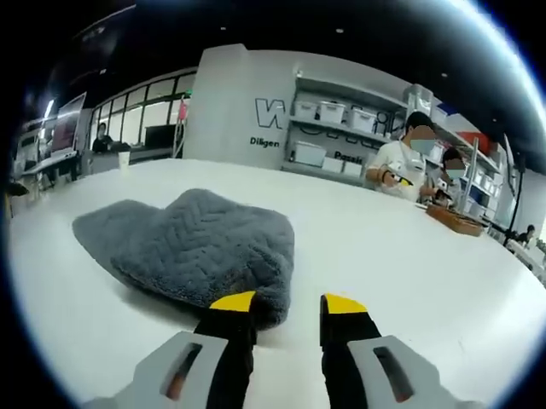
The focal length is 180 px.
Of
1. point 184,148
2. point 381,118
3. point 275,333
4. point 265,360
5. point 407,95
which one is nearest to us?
point 265,360

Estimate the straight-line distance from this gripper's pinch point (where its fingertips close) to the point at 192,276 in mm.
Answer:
85

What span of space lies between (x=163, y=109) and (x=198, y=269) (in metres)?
4.587

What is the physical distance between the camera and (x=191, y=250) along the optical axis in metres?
0.157

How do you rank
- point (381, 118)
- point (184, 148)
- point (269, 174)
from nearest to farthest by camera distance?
1. point (269, 174)
2. point (381, 118)
3. point (184, 148)

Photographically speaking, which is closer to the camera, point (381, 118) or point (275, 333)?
point (275, 333)

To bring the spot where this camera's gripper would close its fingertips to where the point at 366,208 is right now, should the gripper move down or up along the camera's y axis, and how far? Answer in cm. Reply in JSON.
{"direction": "up", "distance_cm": 6.9}

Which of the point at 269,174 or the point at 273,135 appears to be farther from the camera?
the point at 273,135

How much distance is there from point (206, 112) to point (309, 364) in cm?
313.5

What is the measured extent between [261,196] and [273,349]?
42.0 centimetres

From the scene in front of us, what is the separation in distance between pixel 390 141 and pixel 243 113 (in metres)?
2.117

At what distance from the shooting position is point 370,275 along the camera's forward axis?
227mm

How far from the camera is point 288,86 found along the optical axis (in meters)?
2.261

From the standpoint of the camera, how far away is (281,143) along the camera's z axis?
2.568m

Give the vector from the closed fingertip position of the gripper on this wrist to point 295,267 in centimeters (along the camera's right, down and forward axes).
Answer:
(0.6, 1.7, 9.9)

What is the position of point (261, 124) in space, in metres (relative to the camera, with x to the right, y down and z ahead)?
(-0.318, -1.325, 2.498)

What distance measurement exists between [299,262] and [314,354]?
0.137m

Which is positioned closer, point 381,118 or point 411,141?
point 411,141

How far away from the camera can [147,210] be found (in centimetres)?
26.9

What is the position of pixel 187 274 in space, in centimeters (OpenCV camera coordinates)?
(-7.9, 5.2, 12.9)

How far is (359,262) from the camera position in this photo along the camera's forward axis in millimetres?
258

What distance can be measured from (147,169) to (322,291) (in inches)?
35.98

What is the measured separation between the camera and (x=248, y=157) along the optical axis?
267.7 centimetres

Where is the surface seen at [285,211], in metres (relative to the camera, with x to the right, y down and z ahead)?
(0.007, -0.001, 0.417)

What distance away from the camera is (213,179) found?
2.016 ft

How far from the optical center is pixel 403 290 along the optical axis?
0.196 m

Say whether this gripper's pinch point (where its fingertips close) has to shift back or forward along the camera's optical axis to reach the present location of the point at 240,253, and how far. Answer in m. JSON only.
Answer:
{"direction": "forward", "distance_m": 0.026}
